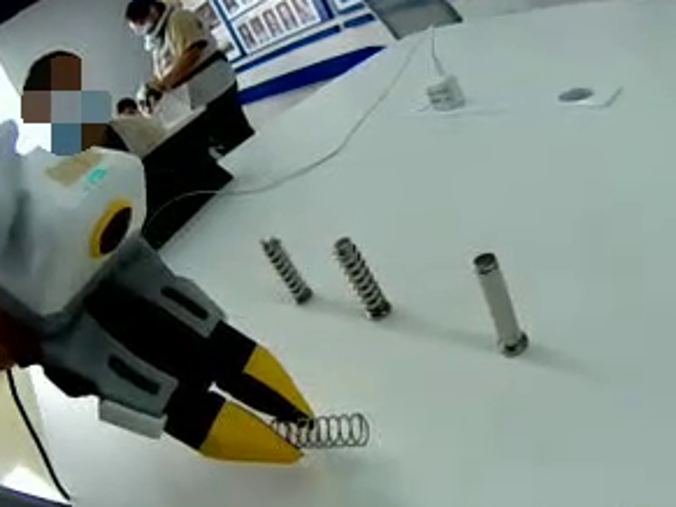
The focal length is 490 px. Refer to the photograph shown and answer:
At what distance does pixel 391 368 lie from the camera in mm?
267

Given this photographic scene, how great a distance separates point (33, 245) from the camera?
0.506ft

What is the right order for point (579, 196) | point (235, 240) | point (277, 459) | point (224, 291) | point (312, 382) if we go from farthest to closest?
point (235, 240)
point (224, 291)
point (579, 196)
point (312, 382)
point (277, 459)

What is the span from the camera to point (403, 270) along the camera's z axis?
0.340 m

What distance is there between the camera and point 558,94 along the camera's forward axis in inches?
19.04

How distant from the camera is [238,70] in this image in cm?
385.4

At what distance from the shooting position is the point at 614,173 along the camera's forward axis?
318mm

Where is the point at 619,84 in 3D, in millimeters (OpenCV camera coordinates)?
(293, -189, 438)

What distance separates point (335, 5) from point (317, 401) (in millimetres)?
2979

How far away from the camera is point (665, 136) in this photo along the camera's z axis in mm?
325

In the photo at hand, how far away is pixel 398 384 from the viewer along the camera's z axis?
254 millimetres

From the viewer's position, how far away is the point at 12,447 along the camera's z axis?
2127mm

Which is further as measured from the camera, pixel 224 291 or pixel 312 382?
pixel 224 291

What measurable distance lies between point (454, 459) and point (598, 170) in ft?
0.819

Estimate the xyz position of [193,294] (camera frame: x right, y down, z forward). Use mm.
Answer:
(-73, 19, 238)

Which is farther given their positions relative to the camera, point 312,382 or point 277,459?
point 312,382

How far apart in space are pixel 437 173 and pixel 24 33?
15.720ft

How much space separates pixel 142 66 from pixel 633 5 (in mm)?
4589

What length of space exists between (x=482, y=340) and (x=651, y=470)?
11.9 centimetres

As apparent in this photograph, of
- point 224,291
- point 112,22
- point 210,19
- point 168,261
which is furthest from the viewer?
point 112,22

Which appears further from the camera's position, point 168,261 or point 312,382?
point 168,261

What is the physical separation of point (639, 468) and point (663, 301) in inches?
3.84

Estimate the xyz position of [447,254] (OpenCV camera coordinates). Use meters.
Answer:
(0.075, 0.000, 0.331)
